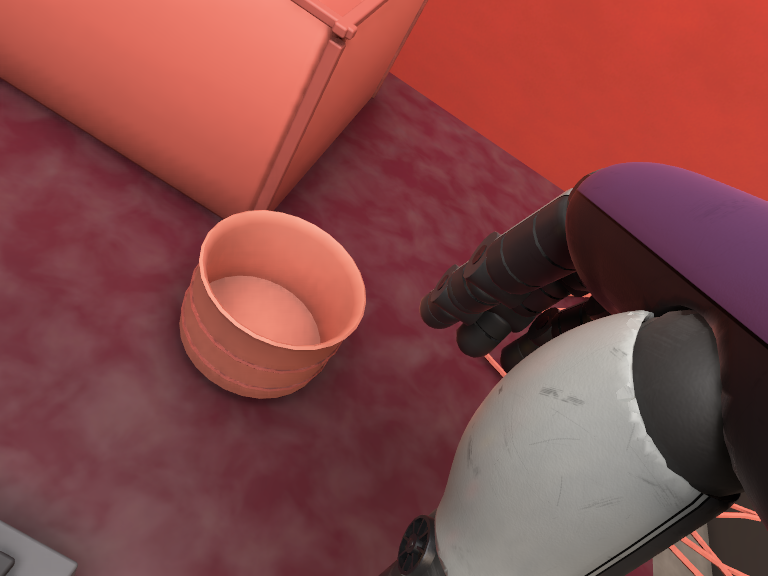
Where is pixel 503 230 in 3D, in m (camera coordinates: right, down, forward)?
(0.154, -0.074, 0.756)

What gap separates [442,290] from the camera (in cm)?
31.6

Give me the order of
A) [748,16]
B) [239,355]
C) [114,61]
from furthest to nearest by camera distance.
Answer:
[748,16], [114,61], [239,355]

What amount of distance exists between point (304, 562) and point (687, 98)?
3.871 feet

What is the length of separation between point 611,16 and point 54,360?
3.770ft

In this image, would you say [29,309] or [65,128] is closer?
[29,309]

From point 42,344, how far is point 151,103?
212mm

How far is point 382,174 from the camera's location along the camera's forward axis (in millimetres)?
706

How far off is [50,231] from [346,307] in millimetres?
237

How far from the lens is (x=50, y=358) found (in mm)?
397

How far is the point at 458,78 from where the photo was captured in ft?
4.276

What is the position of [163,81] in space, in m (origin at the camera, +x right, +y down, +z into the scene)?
(-0.176, -0.164, 0.466)

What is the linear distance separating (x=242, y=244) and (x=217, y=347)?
0.096 meters

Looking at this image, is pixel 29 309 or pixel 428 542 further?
pixel 29 309

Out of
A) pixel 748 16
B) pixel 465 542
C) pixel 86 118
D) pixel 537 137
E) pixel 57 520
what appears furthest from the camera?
pixel 537 137

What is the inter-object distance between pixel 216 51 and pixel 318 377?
0.871 feet

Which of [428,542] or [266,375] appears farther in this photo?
[266,375]

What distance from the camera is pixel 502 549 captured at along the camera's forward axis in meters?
0.136

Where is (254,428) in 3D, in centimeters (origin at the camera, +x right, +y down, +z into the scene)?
(-9.6, 10.4, 43.5)

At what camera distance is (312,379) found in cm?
48.5

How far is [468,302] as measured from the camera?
0.985ft

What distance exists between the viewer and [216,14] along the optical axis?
41.7cm

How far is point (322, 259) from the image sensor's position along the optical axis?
479mm
